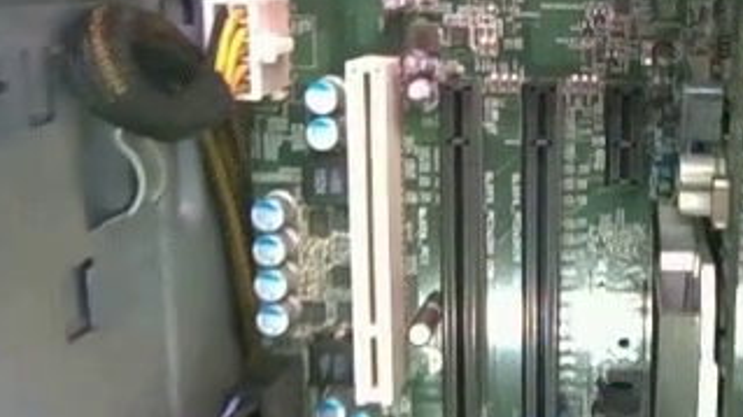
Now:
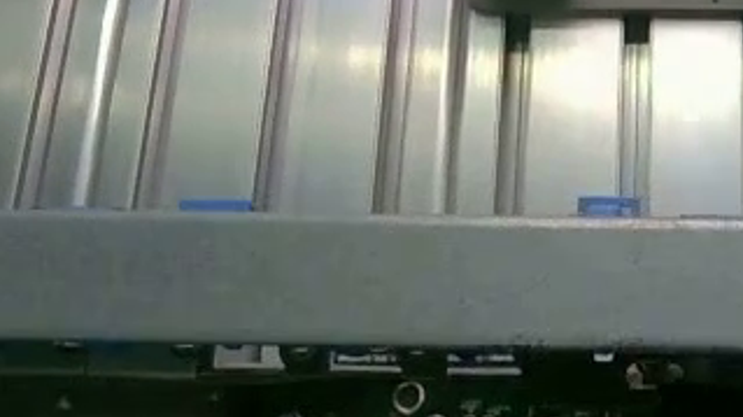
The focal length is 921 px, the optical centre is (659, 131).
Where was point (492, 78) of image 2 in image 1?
out of view
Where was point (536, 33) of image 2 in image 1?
out of view
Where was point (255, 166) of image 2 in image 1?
out of view
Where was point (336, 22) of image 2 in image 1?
out of view
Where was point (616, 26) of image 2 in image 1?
out of view
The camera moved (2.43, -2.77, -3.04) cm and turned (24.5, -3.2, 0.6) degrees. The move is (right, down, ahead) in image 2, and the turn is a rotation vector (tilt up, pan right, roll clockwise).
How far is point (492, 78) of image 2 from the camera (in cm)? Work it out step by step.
In image 1: out of view, so can't triangulate
Estimated depth ≈ 30.1 cm
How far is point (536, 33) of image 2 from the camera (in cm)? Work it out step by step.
In image 1: out of view, so can't triangulate
Estimated depth ≈ 30.5 cm
